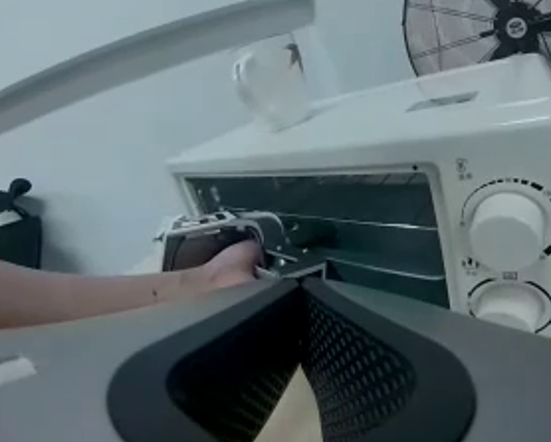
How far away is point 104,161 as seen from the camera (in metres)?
1.302

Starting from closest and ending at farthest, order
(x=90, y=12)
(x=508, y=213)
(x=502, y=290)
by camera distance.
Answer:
(x=508, y=213) → (x=502, y=290) → (x=90, y=12)

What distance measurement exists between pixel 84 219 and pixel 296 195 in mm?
1447

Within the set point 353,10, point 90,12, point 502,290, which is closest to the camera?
point 502,290

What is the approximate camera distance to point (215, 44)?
1189mm

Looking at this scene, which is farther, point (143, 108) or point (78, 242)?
point (78, 242)

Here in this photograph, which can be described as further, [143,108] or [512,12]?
[143,108]

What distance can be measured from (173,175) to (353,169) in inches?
10.87

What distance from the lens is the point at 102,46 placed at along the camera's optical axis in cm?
100.3

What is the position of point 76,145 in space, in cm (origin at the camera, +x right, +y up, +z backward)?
(-93.5, 30.0, -125.4)

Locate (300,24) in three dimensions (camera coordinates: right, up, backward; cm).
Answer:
(10.6, 91.8, -121.0)

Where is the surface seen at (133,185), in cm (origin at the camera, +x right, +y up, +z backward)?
(-66.9, 14.4, -136.7)

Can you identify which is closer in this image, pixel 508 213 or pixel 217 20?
pixel 508 213

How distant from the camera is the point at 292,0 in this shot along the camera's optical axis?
1155 millimetres

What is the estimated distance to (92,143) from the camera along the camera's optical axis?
1263mm

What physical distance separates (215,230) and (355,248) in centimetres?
12.8

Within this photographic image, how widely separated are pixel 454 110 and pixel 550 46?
97.5 cm

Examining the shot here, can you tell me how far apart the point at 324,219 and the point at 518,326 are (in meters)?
0.182

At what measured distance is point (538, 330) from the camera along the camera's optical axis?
146 mm

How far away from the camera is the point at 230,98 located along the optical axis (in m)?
1.293

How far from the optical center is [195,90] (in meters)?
1.252

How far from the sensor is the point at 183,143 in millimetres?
1334

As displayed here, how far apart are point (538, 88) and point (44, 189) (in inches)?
68.39
